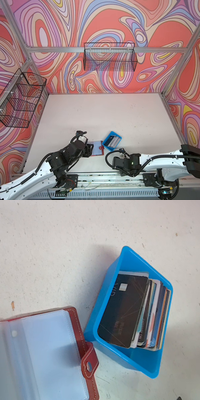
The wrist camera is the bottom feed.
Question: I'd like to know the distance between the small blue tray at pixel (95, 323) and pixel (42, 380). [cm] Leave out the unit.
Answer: 7.6

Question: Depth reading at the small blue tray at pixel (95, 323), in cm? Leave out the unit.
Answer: 21.1

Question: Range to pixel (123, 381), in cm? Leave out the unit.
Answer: 25.9

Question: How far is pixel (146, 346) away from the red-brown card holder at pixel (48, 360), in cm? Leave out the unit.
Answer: 11.1

